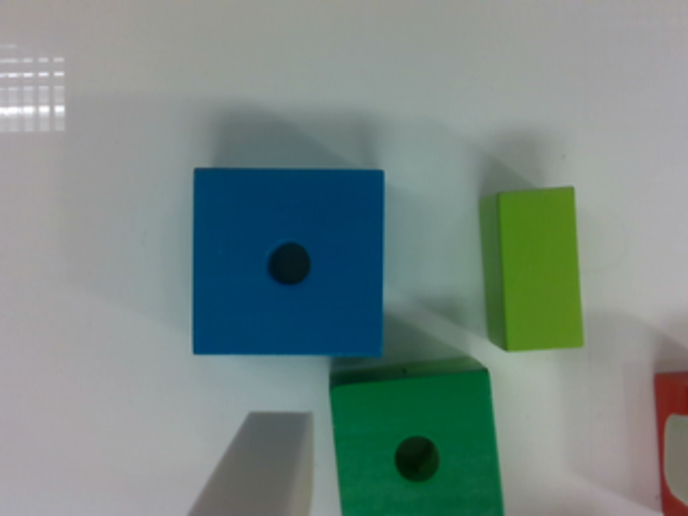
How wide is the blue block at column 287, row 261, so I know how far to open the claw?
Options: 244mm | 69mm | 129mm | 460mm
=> 69mm
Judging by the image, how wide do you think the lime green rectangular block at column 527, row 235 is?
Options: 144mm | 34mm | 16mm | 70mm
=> 34mm
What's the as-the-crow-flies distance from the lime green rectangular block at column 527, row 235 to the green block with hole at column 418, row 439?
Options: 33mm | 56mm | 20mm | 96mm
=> 96mm
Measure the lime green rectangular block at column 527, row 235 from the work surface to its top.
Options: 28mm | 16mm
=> 28mm
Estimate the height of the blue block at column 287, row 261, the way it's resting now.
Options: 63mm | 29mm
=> 29mm
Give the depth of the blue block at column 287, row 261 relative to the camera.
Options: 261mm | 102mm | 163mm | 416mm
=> 261mm
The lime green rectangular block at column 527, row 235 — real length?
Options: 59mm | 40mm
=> 59mm
